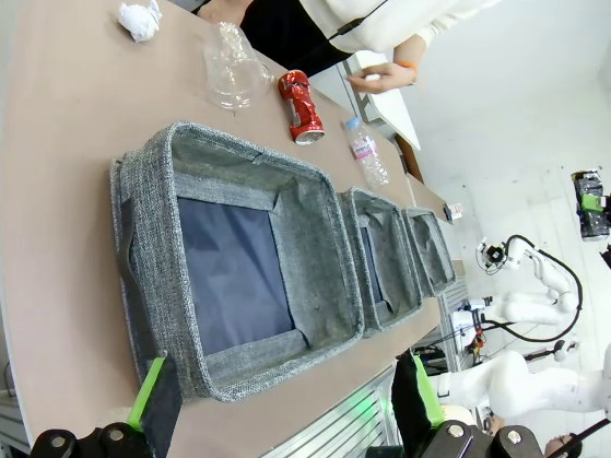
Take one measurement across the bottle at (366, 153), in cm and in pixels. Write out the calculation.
Real size ~ 16.7 cm
Edges: (352, 118), (379, 185)
Size in pixels = sqrt((379 - 352)**2 + (185 - 118)**2) = 72 px
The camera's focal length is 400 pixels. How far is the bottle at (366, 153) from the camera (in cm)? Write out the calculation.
Depth = focal length * real size / size in pixels = 400 * 16.7 / 72 = 92.8 cm
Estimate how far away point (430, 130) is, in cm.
382.6
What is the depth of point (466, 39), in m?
2.815
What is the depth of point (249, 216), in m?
0.486
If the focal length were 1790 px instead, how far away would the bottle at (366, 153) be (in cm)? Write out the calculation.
Depth = focal length * real size / size in pixels = 1790 * 16.7 / 72 = 415.2 cm
